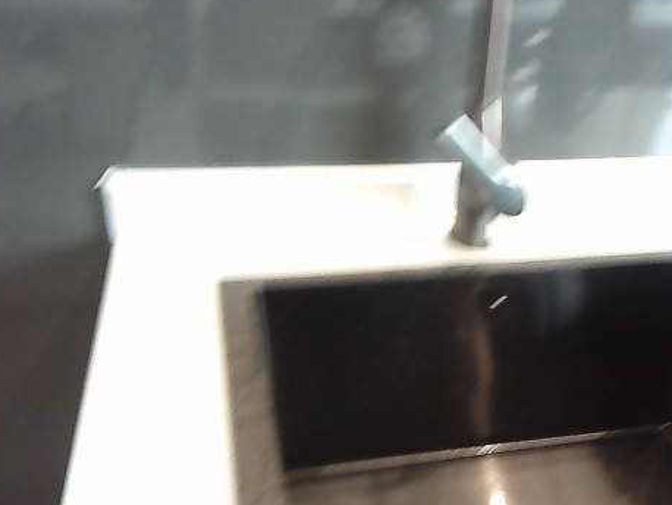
the point at (97, 369) ↔ the sink located at (395, 372) distance ... 258 millimetres
the point at (423, 215) or the sink located at (395, 372) farther away ... the point at (423, 215)
the point at (399, 21) depth from viewpoint ... 628 millimetres
the point at (97, 369) camera range ... 434 millimetres
depth to the point at (19, 480) ... 731 millimetres
